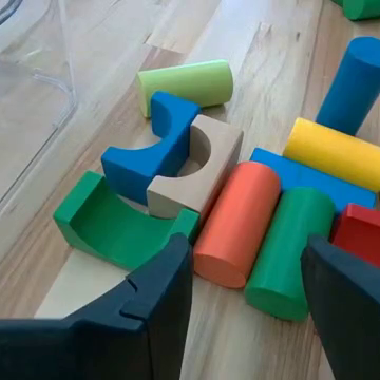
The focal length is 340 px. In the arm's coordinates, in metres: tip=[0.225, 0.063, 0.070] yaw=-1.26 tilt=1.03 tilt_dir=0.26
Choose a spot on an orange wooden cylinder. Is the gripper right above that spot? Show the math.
Orange wooden cylinder: pixel (237, 219)
Going straight down, the gripper lands at: (226, 319)
Error right in the image ≈ 0.004 m
Error up in the image ≈ 0.035 m
Image right, in the arm's axes = (cos(yaw), sin(yaw)) = (cos(-1.26), sin(-1.26)) = (0.306, -0.952)
Image up, in the arm's axes = (-sin(yaw), cos(yaw)) = (0.952, 0.306)
Move = error right * image right + error up * image up = 0.004 * (0.306, -0.952) + 0.035 * (0.952, 0.306) = (0.035, 0.007) m
Target = tip + move = (0.225, 0.063) + (0.035, 0.007) = (0.260, 0.070) m
Distance to move = sqrt(0.035^2 + 0.007^2) = 0.036 m
Lined up (within 0.02 m)? 0.036 >= 0.02, so no
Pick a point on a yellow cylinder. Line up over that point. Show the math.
Yellow cylinder: pixel (340, 154)
Going straight down, the gripper lands at: (226, 319)
Error right in the image ≈ 0.067 m
Error up in the image ≈ 0.089 m
Image right, in the arm's axes = (cos(yaw), sin(yaw)) = (cos(-1.26), sin(-1.26)) = (0.306, -0.952)
Image up, in the arm's axes = (-sin(yaw), cos(yaw)) = (0.952, 0.306)
Move = error right * image right + error up * image up = 0.067 * (0.306, -0.952) + 0.089 * (0.952, 0.306) = (0.105, -0.037) m
Target = tip + move = (0.225, 0.063) + (0.105, -0.037) = (0.330, 0.026) m
Distance to move = sqrt(0.105^2 + (-0.037)^2) = 0.111 m
Lined up before the move (within 0.02 m)? 0.111 >= 0.02, so no
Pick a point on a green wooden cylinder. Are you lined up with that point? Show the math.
Green wooden cylinder: pixel (288, 248)
Going straight down, the gripper lands at: (226, 319)
Error right in the image ≈ 0.026 m
Error up in the image ≈ 0.023 m
Image right, in the arm's axes = (cos(yaw), sin(yaw)) = (cos(-1.26), sin(-1.26)) = (0.306, -0.952)
Image up, in the arm's axes = (-sin(yaw), cos(yaw)) = (0.952, 0.306)
Move = error right * image right + error up * image up = 0.026 * (0.306, -0.952) + 0.023 * (0.952, 0.306) = (0.030, -0.018) m
Target = tip + move = (0.225, 0.063) + (0.030, -0.018) = (0.255, 0.045) m
Distance to move = sqrt(0.030^2 + (-0.018)^2) = 0.035 m
Lined up (within 0.02 m)? 0.035 >= 0.02, so no
